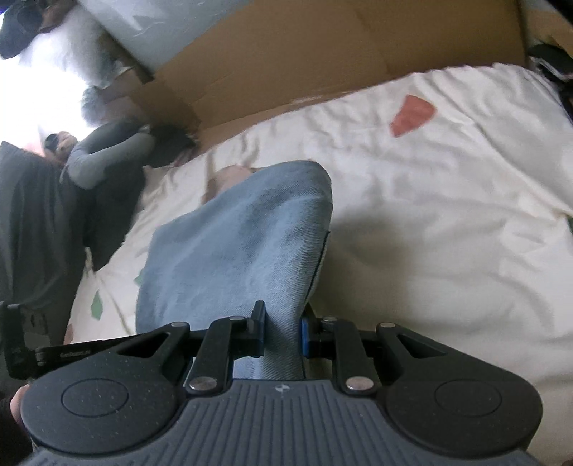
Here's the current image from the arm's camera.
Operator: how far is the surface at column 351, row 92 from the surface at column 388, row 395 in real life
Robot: 44.8 cm
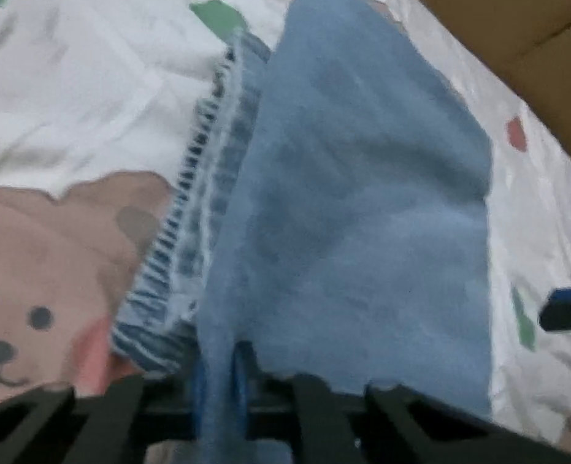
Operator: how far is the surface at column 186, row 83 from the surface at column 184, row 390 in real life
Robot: 22.1 cm
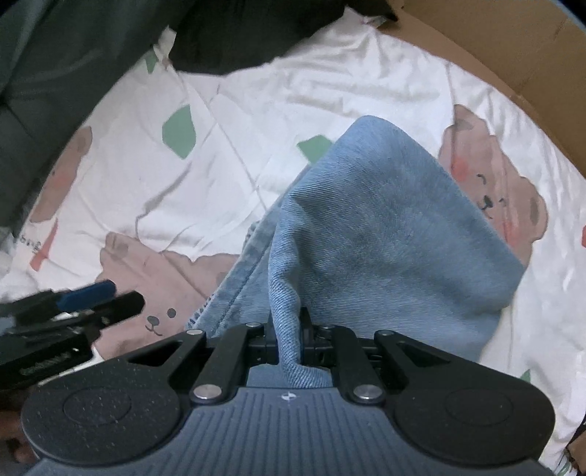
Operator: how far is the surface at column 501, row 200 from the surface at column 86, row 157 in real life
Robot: 61.4 cm
